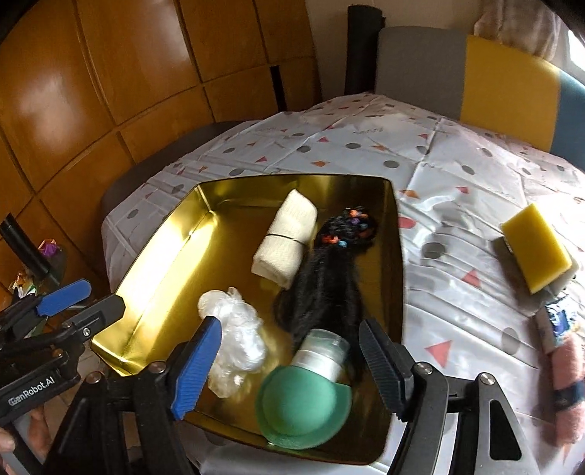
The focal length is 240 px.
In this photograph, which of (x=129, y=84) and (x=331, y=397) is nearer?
(x=331, y=397)

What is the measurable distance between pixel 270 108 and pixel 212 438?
1257 millimetres

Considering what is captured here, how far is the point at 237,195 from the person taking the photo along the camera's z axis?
338 millimetres

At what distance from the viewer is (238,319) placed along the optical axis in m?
0.18

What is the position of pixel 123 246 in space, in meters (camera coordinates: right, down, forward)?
(-0.297, 0.010, 0.343)

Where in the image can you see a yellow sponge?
[537,245]

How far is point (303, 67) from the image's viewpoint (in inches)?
42.93

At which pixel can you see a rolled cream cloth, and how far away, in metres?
(286, 241), 0.226 metres

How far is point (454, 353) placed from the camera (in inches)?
6.07

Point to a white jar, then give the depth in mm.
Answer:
(319, 363), 144 mm

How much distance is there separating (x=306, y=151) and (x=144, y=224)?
33.8 cm

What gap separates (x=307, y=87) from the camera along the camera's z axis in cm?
117.2

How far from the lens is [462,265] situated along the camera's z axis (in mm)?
214

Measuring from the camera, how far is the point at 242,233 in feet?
1.00

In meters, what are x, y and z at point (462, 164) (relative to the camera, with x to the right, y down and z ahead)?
(0.335, -0.152, 0.367)

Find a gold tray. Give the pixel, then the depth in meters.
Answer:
(199, 257), 0.289 meters

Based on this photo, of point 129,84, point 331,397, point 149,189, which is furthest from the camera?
point 129,84

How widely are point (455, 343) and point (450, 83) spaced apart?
88.1cm

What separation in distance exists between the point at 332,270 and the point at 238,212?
0.650 ft

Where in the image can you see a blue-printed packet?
(558, 326)

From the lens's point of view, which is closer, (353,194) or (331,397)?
(331,397)

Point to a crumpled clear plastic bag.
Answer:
(233, 334)

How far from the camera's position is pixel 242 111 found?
98.2cm
